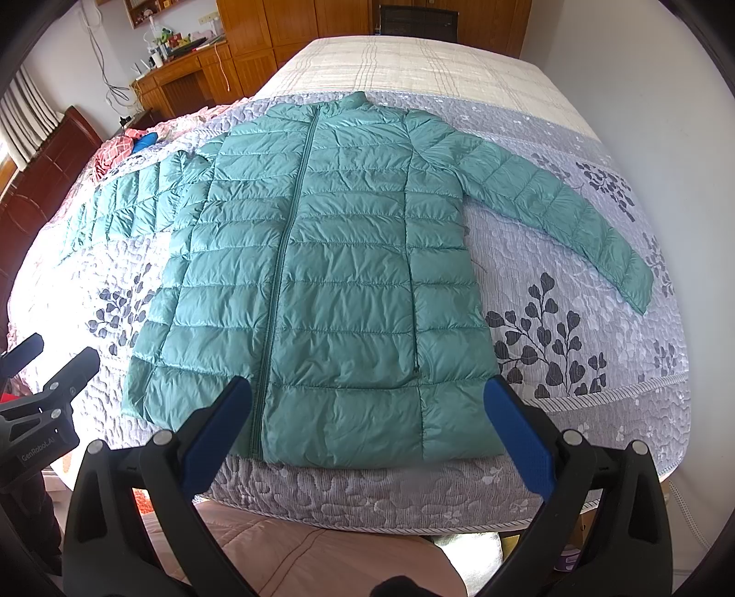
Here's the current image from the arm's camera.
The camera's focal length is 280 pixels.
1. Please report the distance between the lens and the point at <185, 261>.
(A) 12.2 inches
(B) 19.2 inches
A
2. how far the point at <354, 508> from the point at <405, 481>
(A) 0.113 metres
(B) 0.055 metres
B
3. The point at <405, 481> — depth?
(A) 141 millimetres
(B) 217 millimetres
B
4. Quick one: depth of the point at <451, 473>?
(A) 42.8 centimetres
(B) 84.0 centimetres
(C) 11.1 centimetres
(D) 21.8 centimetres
D
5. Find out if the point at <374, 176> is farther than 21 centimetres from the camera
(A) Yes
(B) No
A
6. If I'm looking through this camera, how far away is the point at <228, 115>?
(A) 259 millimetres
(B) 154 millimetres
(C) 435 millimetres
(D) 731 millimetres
C
